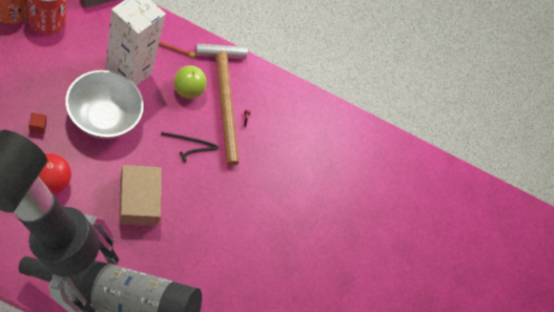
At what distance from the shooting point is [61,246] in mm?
750

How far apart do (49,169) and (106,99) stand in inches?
8.61

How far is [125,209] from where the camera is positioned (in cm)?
104.7

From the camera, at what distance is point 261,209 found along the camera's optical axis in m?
1.188

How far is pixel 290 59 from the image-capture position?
2607 mm

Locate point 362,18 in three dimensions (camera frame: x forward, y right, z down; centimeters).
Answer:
(284.2, 38.3, -61.9)

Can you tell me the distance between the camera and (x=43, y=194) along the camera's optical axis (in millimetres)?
683

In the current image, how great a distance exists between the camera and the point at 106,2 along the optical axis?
1.286m

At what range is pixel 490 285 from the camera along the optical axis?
127.7cm

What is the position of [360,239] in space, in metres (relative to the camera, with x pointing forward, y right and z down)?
(1.228, 0.166, 0.168)

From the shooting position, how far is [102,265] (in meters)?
0.907

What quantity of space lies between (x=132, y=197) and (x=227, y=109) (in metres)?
0.288

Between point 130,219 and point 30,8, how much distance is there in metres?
0.459

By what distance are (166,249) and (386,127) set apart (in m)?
0.575
